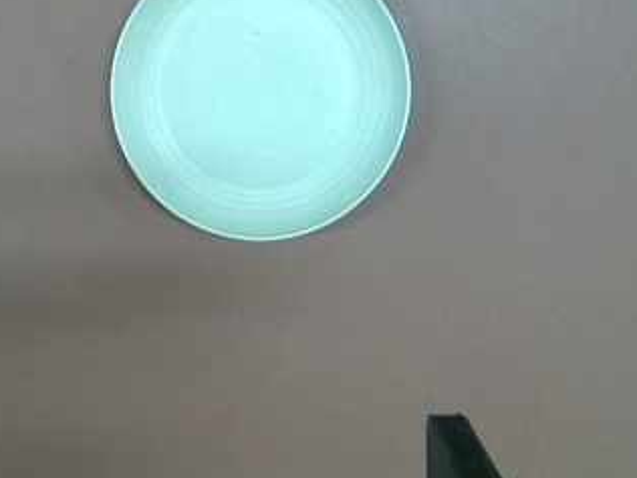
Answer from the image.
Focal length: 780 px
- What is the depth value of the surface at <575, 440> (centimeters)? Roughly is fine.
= 67
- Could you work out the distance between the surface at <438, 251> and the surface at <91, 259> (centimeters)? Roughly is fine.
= 27
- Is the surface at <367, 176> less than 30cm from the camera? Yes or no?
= no
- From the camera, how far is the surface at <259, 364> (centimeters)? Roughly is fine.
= 64
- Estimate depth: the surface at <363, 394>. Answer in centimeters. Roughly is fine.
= 65
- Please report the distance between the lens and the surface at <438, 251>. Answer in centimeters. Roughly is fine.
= 63
